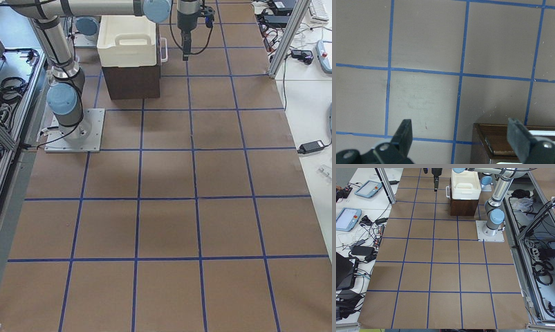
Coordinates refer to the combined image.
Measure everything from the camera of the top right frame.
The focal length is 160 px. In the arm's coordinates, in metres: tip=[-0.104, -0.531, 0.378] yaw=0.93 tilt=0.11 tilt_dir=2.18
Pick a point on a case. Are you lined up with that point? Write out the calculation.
Case: pixel (500, 144)
Spot straight below the gripper: (450, 82)
Offset right in the image ≈ 0.120 m
Offset up in the image ≈ -0.145 m
Image right, in the arm's axes = (cos(yaw), sin(yaw)) = (cos(0.93), sin(0.93)) = (0.598, 0.802)
Image up, in the arm's axes = (-sin(yaw), cos(yaw)) = (-0.802, 0.598)
Move = offset right × image right + offset up × image up = 0.120 × (0.598, 0.802) + (-0.145) × (-0.802, 0.598) = (0.188, 0.010) m
Target = tip + move = (-0.104, -0.531) + (0.188, 0.010) = (0.084, -0.521) m
Distance to move = √(0.188² + 0.010²) = 0.188 m
Lined up (within 0.02 m)? 0.188 ≥ 0.02, so no
